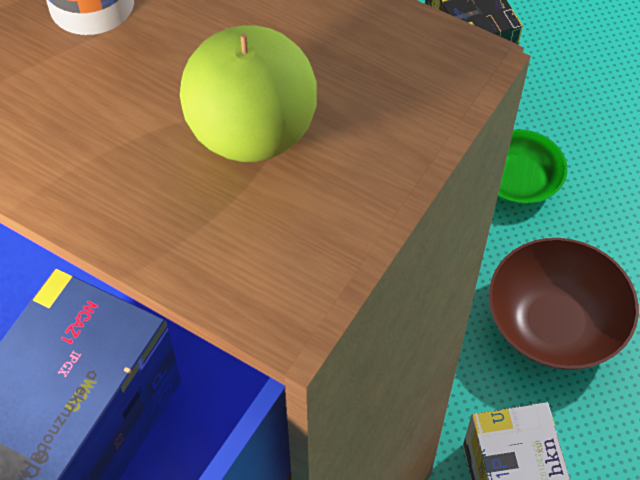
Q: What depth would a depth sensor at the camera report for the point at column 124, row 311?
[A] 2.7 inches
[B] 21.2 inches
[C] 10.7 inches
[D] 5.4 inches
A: [B] 21.2 inches
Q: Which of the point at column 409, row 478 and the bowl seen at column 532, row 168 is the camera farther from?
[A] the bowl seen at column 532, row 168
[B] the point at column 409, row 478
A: [A] the bowl seen at column 532, row 168
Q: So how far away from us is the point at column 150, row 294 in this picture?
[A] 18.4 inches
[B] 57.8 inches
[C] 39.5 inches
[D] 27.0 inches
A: [A] 18.4 inches
